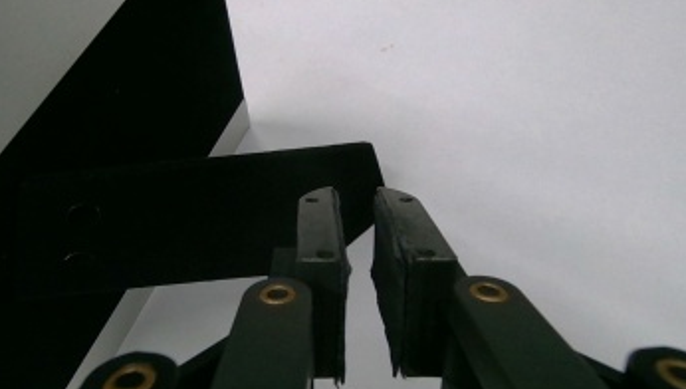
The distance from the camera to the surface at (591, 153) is 8.4 inches.
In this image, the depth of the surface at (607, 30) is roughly 9.5 inches.
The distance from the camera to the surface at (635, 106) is 8.7 inches.
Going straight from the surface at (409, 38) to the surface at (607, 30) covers 4.2 inches.
